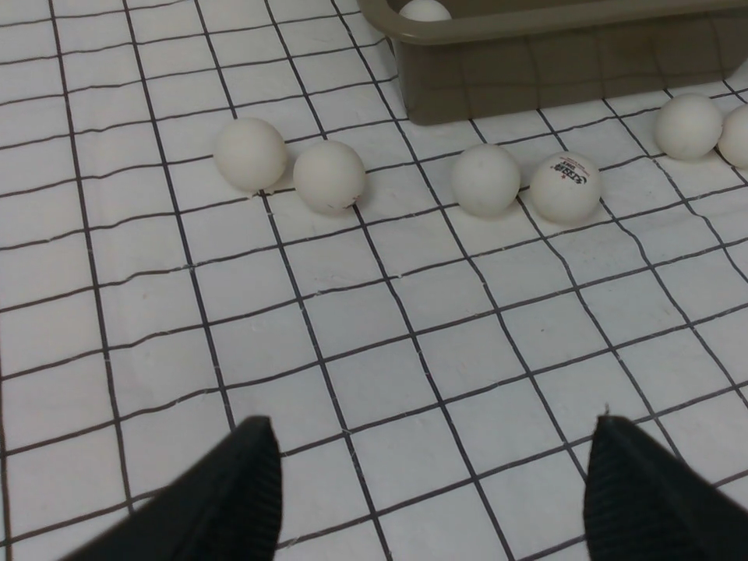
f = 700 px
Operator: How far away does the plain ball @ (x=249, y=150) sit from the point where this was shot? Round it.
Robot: Approx. 39 cm.
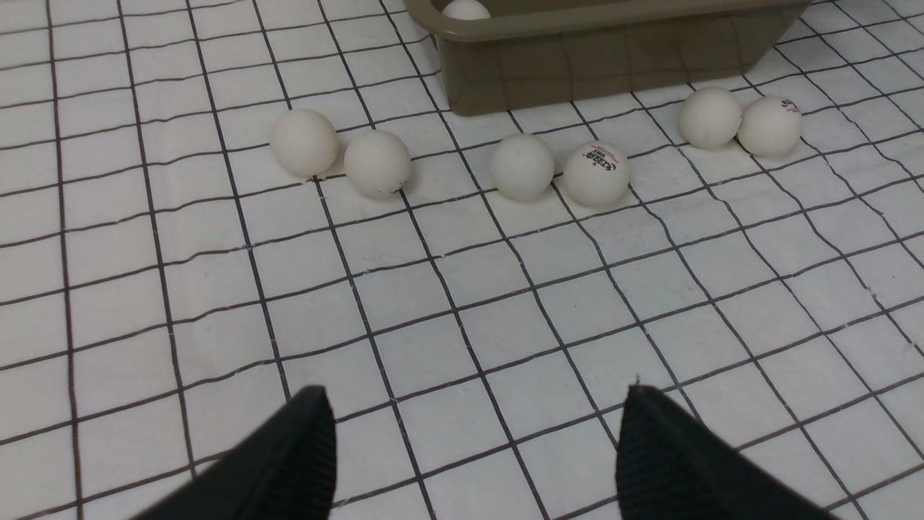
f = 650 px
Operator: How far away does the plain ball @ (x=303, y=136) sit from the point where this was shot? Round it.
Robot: Approx. 39 cm.
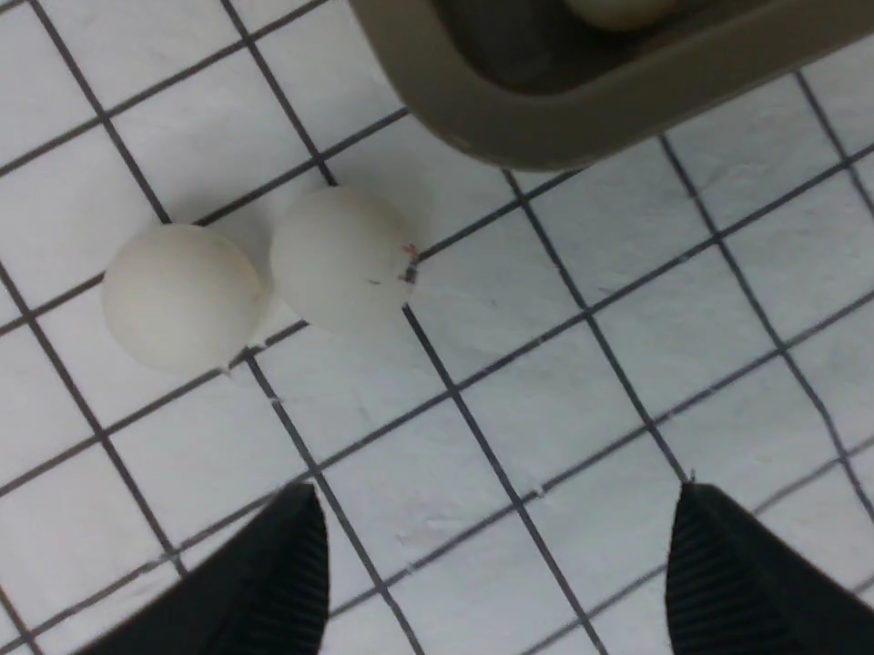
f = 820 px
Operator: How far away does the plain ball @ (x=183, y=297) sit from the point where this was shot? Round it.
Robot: Approx. 24 cm.
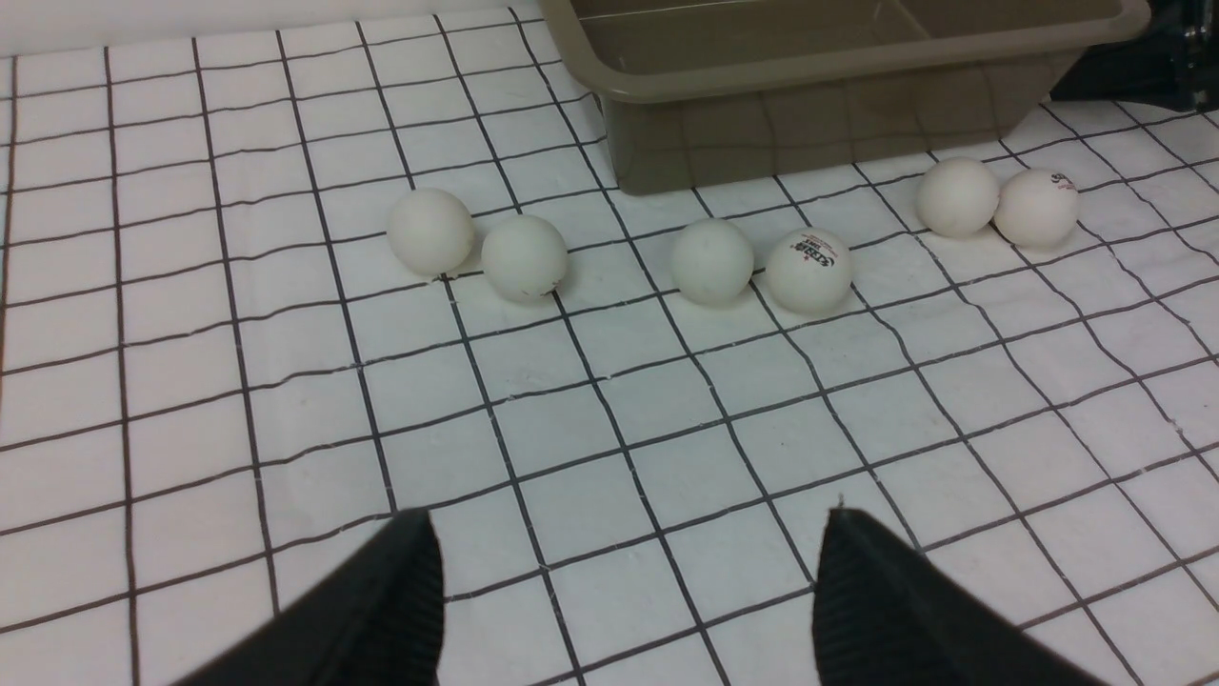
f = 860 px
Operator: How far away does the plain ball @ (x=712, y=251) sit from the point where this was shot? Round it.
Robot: Approx. 40 cm.
